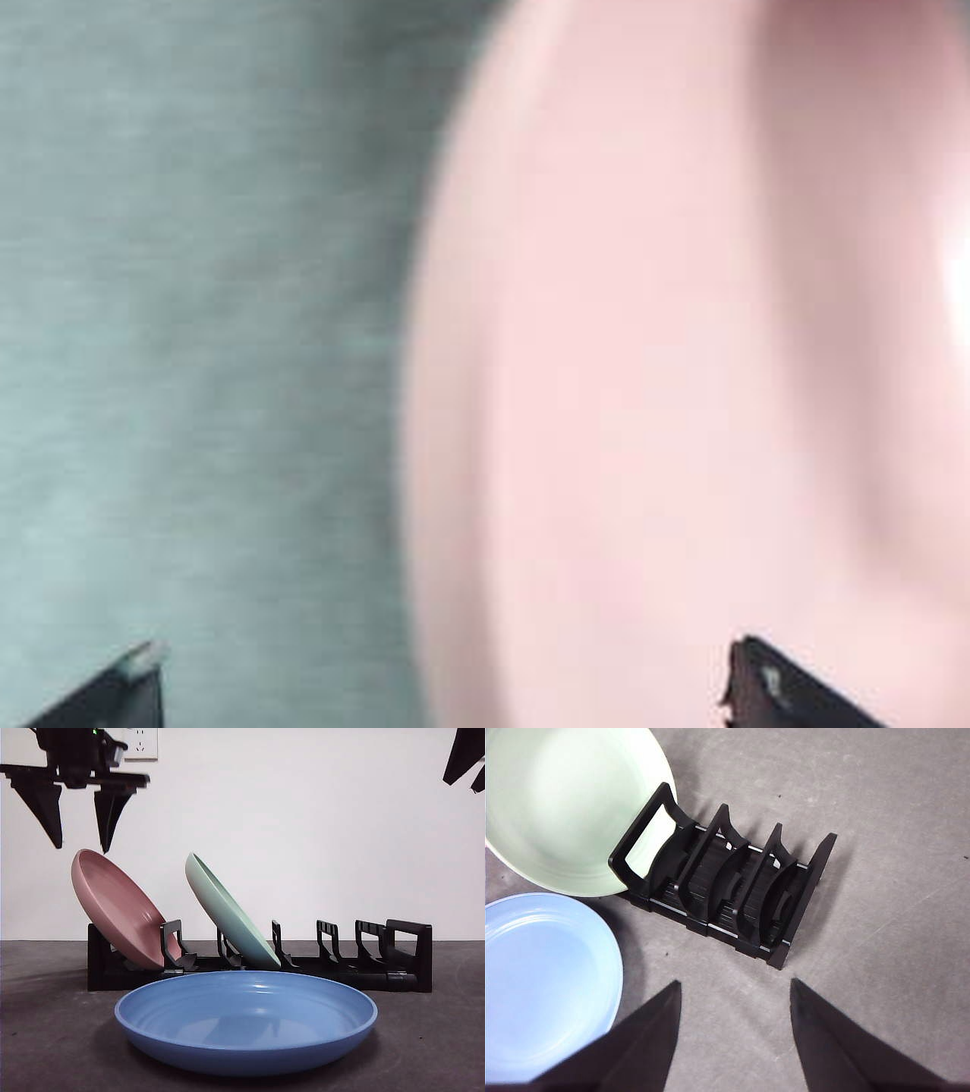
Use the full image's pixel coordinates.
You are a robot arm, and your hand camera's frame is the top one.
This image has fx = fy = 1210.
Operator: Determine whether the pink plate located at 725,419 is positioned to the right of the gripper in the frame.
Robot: yes
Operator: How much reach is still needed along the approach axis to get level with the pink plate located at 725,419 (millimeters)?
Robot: 122
